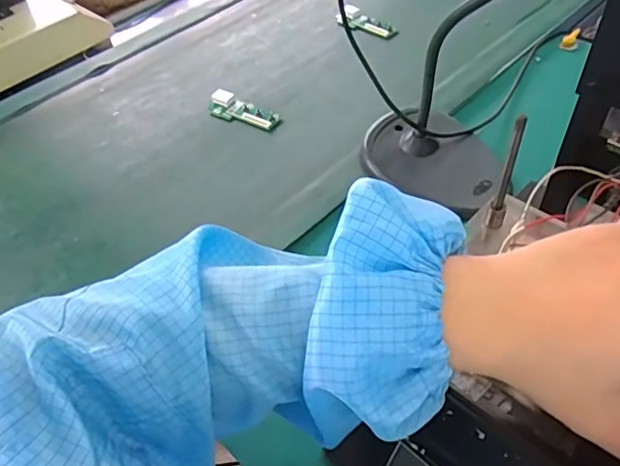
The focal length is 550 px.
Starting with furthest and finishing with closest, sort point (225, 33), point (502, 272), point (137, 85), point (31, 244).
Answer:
point (225, 33) → point (137, 85) → point (31, 244) → point (502, 272)

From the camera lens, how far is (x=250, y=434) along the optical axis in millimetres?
381

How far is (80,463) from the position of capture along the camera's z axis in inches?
8.53

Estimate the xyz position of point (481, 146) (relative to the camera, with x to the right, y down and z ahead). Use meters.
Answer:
(0.187, -0.094, 0.604)

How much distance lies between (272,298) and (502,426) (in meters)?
0.171

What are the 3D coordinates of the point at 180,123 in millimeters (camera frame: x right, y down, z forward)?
(-163, -138, 693)

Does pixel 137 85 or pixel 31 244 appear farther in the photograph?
pixel 137 85

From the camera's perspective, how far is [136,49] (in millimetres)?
848

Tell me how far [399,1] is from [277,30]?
0.208 m

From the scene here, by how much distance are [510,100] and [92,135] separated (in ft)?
1.664

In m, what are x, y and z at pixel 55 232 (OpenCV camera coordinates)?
(-0.265, -0.001, 0.571)

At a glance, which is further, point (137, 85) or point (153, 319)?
point (137, 85)

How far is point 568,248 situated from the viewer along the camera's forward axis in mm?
251

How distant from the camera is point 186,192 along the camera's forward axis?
1.936 feet

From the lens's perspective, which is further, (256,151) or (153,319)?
(256,151)

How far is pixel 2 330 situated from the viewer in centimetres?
24.6

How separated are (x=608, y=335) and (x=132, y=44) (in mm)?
827

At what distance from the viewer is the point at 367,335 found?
0.723 feet

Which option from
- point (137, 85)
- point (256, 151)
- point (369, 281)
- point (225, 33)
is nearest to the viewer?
point (369, 281)

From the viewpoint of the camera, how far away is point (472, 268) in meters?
0.250

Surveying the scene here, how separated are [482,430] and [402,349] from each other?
0.140m

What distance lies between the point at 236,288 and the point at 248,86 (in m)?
0.532

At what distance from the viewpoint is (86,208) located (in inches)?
23.28
